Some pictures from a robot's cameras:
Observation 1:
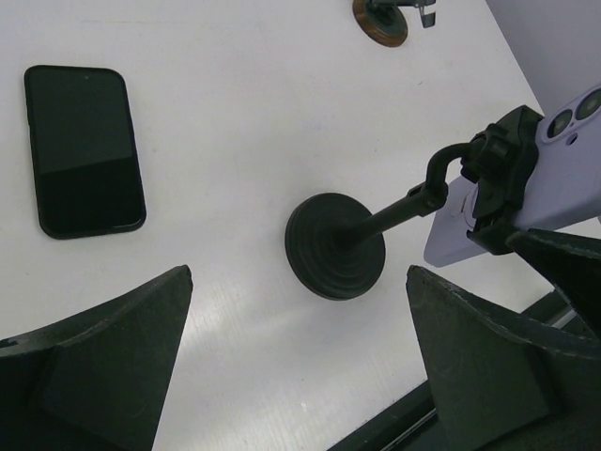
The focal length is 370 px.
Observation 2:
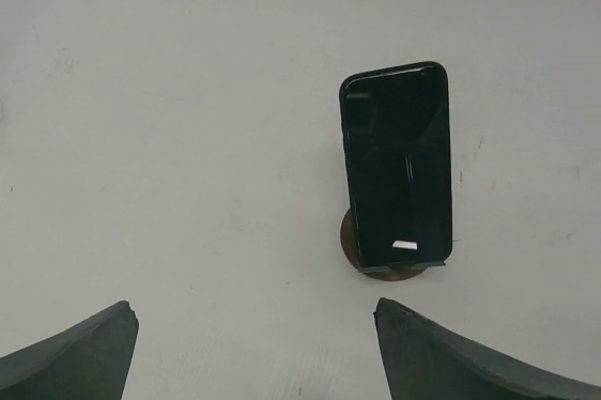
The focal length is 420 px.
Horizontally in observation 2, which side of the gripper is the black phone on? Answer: right
